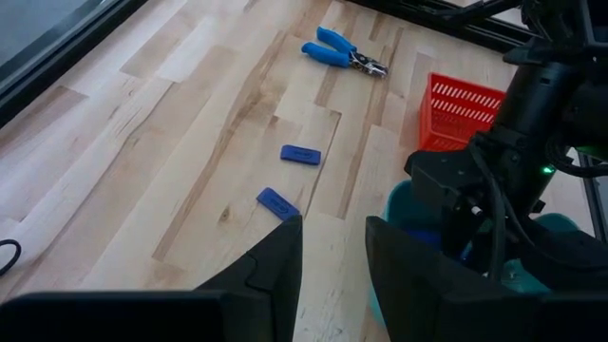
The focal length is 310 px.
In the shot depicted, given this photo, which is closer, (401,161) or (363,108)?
(401,161)

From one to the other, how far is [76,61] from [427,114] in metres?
0.473

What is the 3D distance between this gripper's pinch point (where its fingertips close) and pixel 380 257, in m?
0.024

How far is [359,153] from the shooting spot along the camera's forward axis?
406 millimetres

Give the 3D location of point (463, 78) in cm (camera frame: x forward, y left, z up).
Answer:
(51.8, -26.5, 16.1)

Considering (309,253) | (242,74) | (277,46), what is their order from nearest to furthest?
(309,253) < (242,74) < (277,46)

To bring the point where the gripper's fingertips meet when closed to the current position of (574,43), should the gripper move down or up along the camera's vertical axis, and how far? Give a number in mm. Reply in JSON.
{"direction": "up", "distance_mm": 99}

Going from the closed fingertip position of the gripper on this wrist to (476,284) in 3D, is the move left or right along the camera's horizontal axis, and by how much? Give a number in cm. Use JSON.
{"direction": "right", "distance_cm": 2.3}

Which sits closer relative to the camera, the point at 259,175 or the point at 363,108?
the point at 259,175

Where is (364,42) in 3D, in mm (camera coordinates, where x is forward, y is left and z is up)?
(527, -99, 226)

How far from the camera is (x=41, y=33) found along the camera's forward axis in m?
0.416

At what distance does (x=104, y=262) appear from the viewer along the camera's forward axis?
294mm

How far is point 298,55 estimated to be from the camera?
48.5 centimetres

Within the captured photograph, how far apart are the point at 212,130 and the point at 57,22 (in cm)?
28.0

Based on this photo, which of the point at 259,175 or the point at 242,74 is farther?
the point at 242,74

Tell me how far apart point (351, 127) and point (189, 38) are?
0.283m

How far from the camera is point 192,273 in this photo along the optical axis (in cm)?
30.1

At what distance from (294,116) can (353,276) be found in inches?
8.68

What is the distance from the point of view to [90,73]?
1.328 ft

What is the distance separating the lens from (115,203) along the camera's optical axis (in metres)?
0.324

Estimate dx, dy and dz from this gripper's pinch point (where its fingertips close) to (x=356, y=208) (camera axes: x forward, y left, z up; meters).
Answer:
(0.255, -0.049, -0.022)

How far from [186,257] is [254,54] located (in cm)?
31.5

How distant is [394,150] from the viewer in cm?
41.6

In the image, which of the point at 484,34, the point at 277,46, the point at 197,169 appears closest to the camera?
the point at 197,169

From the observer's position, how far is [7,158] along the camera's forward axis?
0.331 m

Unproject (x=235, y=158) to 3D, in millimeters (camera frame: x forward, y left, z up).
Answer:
(374, 87, 19)

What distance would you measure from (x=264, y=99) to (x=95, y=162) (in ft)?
0.716
